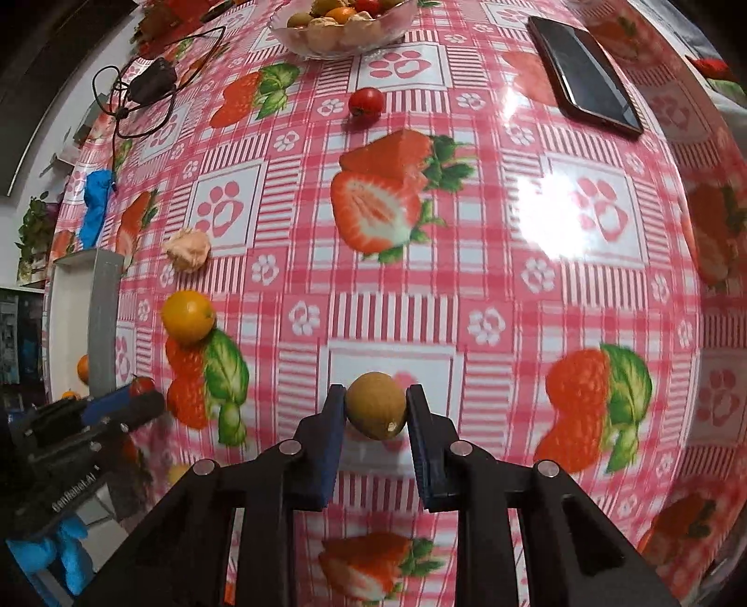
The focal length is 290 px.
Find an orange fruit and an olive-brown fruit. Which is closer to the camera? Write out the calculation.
Orange fruit: at (187, 314), depth ≈ 14.1 cm
Olive-brown fruit: at (374, 399), depth ≈ 10.6 cm
Depths: 10.6 < 14.1
Answer: olive-brown fruit
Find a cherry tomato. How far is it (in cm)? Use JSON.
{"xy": [367, 102], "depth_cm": 13.7}
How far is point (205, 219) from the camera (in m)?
0.174
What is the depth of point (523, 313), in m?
0.134
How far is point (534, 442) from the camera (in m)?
0.128
